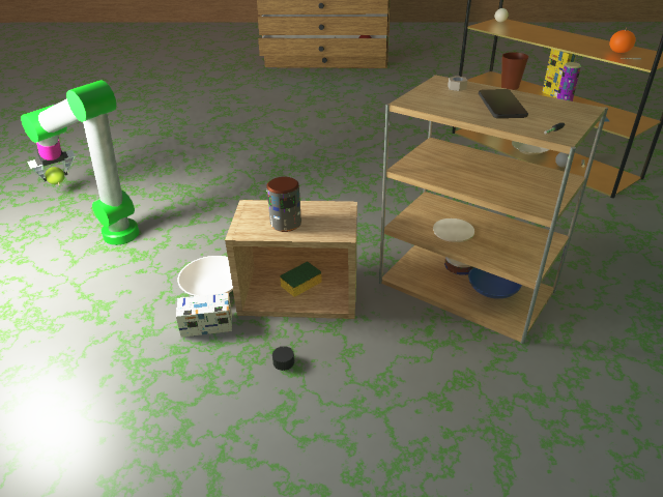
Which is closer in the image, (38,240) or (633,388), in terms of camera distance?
(633,388)

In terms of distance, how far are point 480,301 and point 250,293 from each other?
0.592m

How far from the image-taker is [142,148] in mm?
2210

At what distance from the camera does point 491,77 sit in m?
2.177

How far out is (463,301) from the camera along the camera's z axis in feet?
4.626

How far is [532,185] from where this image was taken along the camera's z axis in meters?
1.229

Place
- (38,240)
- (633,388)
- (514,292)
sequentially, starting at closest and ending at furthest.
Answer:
(633,388)
(514,292)
(38,240)

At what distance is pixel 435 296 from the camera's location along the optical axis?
4.685ft

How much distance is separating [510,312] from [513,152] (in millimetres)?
921

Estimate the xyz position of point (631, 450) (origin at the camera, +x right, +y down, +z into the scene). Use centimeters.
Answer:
(57.8, 39.0, 107.6)

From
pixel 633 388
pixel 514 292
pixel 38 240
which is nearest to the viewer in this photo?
pixel 633 388

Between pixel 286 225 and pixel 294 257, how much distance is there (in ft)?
0.800

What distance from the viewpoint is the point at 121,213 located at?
163.0 centimetres

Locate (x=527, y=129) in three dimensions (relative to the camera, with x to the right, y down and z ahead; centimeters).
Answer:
(38.1, -23.0, 108.1)

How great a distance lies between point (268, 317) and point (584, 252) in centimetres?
91.9

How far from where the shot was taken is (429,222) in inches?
55.71

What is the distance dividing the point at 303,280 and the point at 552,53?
49.15 inches

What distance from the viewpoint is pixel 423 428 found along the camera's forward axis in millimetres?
1125

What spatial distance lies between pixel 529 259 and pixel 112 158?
112.3 centimetres

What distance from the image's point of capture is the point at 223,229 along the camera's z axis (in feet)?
5.661

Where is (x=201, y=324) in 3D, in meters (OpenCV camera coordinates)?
(-0.314, 0.184, 1.330)

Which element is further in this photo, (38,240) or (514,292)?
(38,240)
